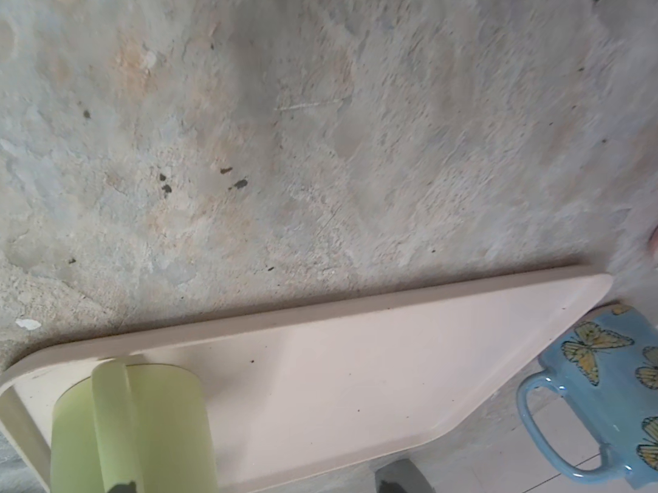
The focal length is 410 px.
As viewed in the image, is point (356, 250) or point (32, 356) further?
point (356, 250)

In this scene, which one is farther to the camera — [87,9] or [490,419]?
[490,419]

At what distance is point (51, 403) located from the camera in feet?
0.60

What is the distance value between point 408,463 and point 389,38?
563 mm

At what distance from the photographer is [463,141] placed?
17.9 centimetres

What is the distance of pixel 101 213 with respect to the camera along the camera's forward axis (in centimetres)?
12.9

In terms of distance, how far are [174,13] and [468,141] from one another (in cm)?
12.3

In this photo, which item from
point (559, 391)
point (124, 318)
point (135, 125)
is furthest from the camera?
point (559, 391)

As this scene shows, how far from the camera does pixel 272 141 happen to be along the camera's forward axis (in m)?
0.14

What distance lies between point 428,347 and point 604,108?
0.17 m

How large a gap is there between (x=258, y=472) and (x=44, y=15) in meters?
0.39

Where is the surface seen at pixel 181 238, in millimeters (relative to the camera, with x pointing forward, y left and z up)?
(151, 58, 3)

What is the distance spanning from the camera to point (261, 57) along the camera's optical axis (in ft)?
0.39

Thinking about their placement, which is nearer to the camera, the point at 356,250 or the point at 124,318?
the point at 124,318

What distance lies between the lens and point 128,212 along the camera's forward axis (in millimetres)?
133

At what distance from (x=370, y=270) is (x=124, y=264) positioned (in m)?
0.12

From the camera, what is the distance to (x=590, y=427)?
372mm

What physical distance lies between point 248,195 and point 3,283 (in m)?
0.10

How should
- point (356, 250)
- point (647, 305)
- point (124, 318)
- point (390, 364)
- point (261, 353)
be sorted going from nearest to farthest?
point (124, 318), point (356, 250), point (261, 353), point (390, 364), point (647, 305)

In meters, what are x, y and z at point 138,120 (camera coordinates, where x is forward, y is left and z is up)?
(0.115, 0.057, 0.035)

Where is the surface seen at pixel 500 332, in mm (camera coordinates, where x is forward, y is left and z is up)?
(343, -129, -64)

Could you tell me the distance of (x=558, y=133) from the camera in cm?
20.0

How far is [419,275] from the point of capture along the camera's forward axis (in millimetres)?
240
